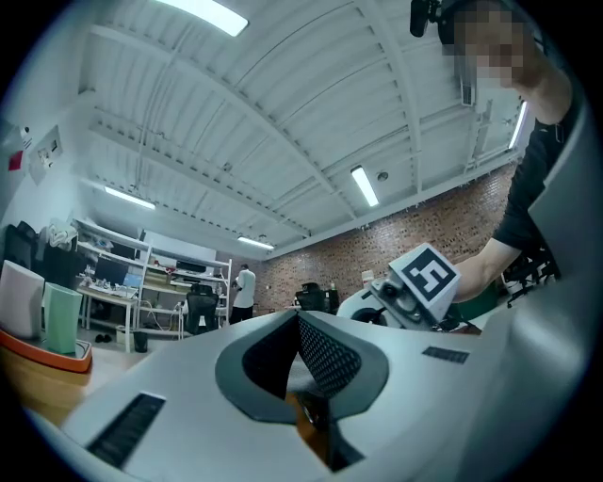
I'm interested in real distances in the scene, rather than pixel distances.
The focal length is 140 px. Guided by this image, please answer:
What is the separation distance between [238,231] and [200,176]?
2.204m

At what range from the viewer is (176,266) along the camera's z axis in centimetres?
282.9

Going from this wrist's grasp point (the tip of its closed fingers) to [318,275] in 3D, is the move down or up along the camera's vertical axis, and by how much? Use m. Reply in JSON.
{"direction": "down", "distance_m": 0.890}

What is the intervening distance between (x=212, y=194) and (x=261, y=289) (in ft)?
11.710

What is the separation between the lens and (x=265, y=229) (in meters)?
4.160

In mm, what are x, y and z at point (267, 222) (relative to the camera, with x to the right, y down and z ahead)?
(-901, -488, 3806)

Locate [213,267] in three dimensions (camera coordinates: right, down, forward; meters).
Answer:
(-2.421, 0.767, 3.587)

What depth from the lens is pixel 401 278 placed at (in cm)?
15.2

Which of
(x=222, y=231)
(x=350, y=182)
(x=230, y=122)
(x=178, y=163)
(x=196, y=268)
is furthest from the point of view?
(x=222, y=231)

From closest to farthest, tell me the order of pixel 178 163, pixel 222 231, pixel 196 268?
pixel 178 163 → pixel 196 268 → pixel 222 231

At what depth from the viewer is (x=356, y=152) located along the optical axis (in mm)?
2057

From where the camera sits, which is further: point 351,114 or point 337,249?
point 337,249

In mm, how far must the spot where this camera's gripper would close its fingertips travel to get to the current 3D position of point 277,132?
2076

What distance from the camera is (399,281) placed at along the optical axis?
0.508 ft

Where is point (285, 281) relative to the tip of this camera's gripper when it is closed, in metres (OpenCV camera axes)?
(-0.450, 1.245, 4.212)

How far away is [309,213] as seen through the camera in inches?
141.98

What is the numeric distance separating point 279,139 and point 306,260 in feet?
10.405

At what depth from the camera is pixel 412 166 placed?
7.178 ft

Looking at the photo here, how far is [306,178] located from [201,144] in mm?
1857

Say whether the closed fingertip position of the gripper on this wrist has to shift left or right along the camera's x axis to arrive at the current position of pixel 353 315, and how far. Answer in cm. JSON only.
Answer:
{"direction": "right", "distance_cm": 6.1}

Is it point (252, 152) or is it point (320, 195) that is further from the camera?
point (320, 195)

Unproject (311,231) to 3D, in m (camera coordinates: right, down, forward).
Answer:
(0.350, -0.293, 4.407)

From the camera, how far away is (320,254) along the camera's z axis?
391.8 cm

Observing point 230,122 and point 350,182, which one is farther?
point 350,182

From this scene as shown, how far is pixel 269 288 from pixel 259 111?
181.90 inches

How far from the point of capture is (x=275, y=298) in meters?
4.347

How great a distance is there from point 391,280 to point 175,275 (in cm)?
382.6
